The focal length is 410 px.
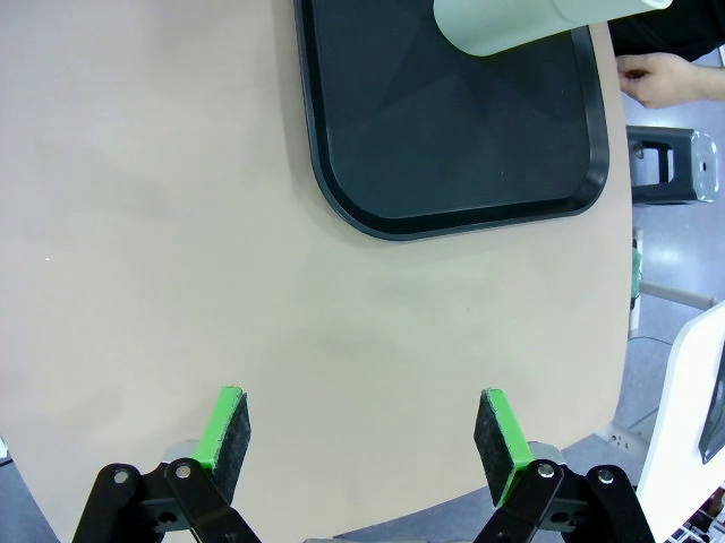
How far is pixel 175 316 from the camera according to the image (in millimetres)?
251

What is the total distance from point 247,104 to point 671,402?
66.7cm

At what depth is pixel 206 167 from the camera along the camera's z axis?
24.0 cm

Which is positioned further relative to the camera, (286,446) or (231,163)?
(286,446)

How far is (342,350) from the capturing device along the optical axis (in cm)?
29.2

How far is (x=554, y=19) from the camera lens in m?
0.180

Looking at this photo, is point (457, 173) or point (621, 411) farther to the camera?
point (621, 411)

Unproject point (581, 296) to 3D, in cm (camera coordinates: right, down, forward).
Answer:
(21.0, 1.5, 35.5)

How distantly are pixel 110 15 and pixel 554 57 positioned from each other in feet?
1.159

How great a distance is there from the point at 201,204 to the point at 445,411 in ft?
0.826

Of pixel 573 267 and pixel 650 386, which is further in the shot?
pixel 650 386

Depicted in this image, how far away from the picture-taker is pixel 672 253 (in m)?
1.699

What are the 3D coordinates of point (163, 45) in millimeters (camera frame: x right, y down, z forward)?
(-131, -154, 213)

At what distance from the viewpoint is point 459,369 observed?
0.327 meters

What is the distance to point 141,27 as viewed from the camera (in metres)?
0.205

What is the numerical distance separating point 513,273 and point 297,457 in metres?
0.231

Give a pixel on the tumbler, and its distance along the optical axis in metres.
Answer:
(532, 20), 0.191 metres

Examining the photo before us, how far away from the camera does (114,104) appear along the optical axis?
0.696 feet
